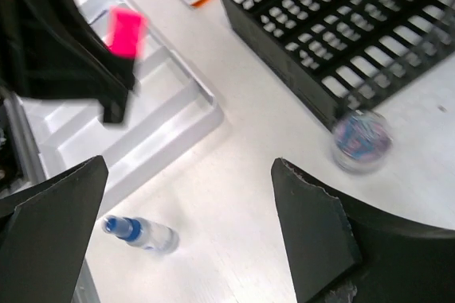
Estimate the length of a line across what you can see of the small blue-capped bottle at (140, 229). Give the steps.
True size ≈ 3.0 cm
Opposite edges: (135, 246), (144, 218)
Apparent size = sqrt((144 - 135)^2 + (246 - 218)^2) = 29 px
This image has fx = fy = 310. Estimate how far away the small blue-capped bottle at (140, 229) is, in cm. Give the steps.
Depth = focal length * true size / apparent size = 310 * 3.0 / 29 = 32.1 cm
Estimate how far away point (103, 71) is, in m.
0.251
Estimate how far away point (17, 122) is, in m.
0.605
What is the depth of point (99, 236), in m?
0.441
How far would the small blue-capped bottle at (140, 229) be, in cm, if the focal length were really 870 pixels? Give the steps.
Depth = focal length * true size / apparent size = 870 * 3.0 / 29 = 90.0 cm
